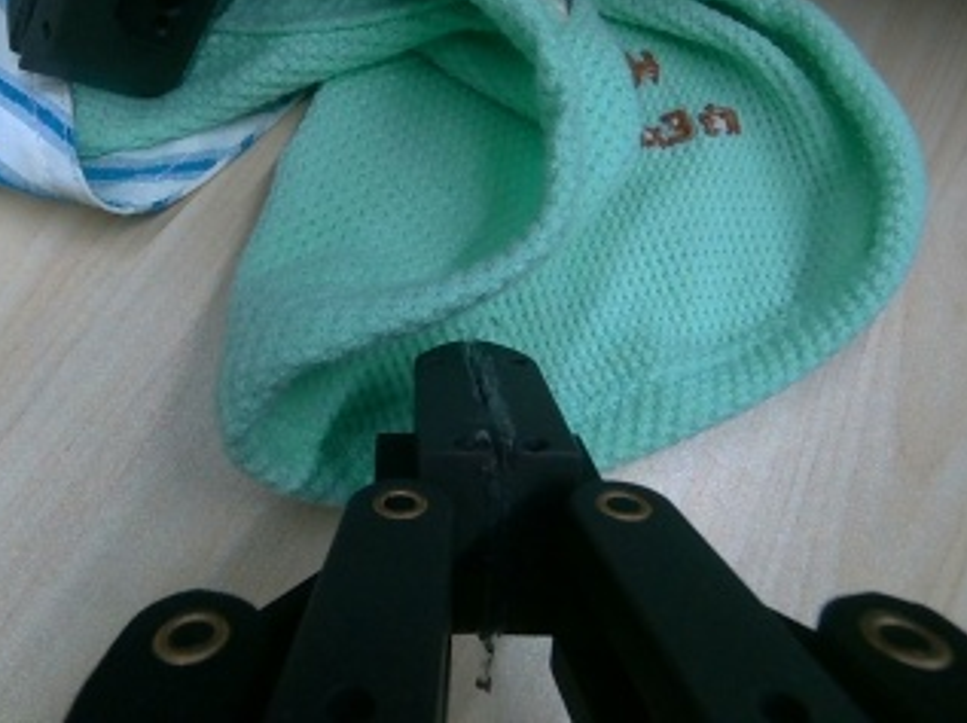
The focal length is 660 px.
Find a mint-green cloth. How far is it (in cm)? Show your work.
Location: (599, 181)
Edge pixels: (246, 253), (918, 164)
Apparent size = sqrt((918 - 246)^2 + (253 - 164)^2) = 678 px
True size: about 12.7 cm
Distance from the camera = focal length * true size / apparent size = 660 * 12.7 / 678 = 12.4 cm
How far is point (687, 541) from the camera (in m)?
0.061
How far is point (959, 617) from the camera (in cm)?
11.5
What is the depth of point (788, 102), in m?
0.135
